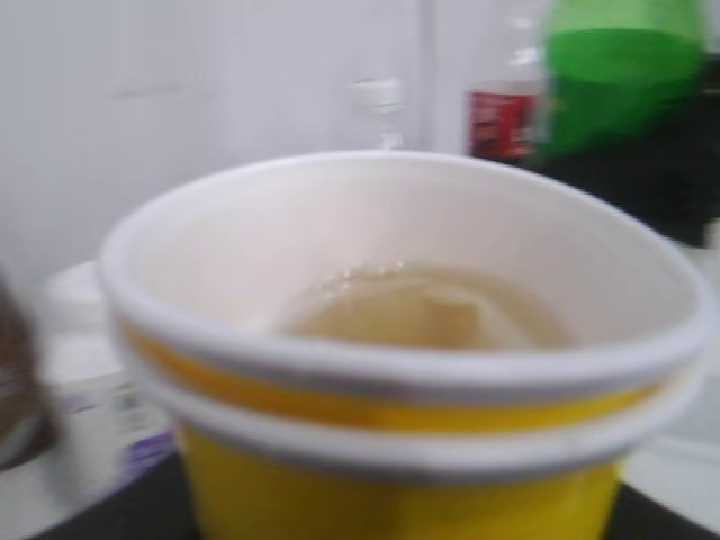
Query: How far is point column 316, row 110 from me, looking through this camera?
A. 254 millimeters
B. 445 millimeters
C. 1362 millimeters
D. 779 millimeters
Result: B
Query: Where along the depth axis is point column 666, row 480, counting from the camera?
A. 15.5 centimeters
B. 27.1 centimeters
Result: B
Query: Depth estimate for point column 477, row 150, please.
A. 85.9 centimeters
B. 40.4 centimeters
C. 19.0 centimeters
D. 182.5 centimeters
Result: B
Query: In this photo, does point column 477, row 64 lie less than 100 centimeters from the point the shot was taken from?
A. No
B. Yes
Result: B
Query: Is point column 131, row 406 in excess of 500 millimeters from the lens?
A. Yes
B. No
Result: B
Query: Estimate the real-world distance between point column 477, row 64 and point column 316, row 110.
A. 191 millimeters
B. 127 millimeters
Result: A
